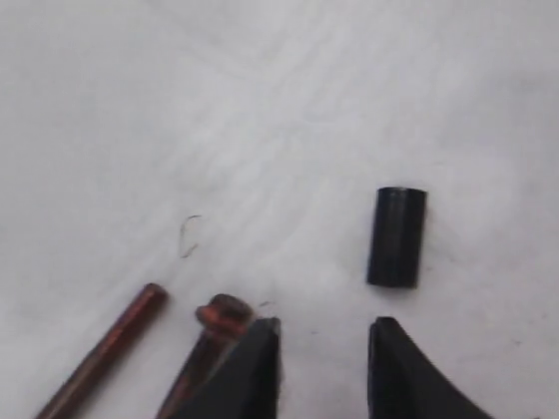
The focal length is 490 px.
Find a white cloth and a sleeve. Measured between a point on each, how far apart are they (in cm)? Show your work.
White cloth: pixel (449, 99), depth ~ 17.7 cm
Sleeve: pixel (396, 237), depth ~ 16.5 cm
Gap across the image ~ 5.4 cm
Depth gap = 17.7 - 16.5 = 1.2 cm
Distance = sqrt(gap across the image**2 + depth gap**2) = sqrt(5.4**2 + 1.2**2) = 5.5 cm
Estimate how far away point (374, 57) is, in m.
0.179
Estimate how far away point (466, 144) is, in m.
0.176
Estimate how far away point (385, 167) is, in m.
0.177
